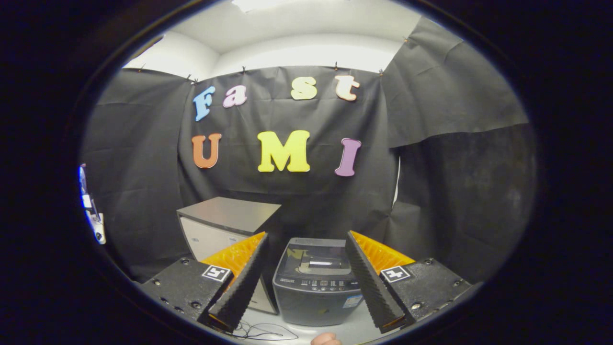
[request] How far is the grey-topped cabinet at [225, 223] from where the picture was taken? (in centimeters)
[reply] around 45.3 cm
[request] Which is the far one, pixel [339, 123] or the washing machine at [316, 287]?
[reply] pixel [339, 123]
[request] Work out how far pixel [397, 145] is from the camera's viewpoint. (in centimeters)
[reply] around 83.9 cm
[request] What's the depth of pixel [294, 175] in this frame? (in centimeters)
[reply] around 103.8 cm
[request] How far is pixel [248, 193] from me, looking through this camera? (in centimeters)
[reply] around 105.7 cm
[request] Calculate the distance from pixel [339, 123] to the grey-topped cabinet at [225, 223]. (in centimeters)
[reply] around 95.2 cm
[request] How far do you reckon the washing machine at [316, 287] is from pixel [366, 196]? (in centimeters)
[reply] around 75.4 cm
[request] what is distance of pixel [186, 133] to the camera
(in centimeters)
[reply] around 97.0 cm
